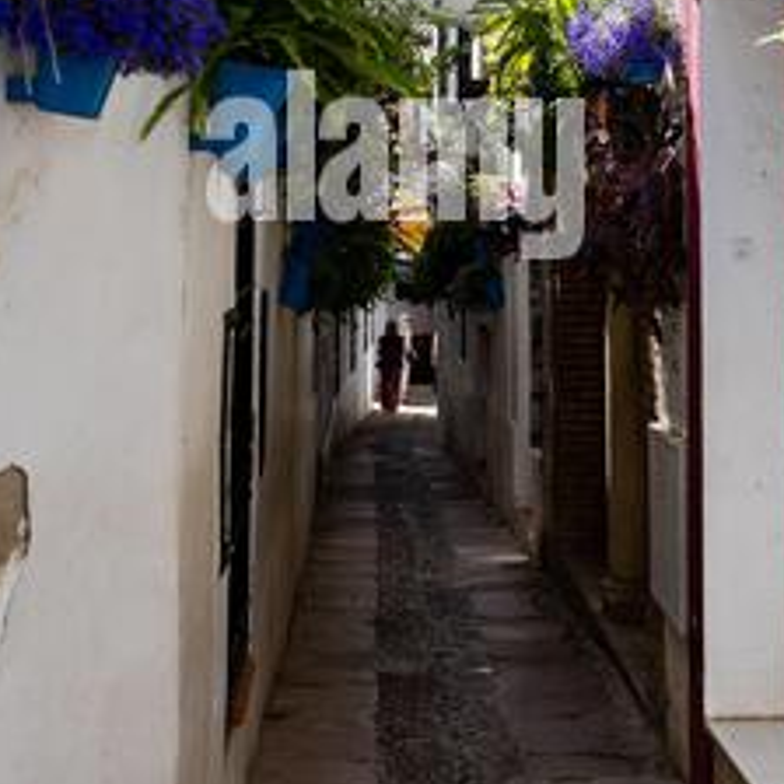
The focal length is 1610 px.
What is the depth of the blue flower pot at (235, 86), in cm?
459.0
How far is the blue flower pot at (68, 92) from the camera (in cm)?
330.9
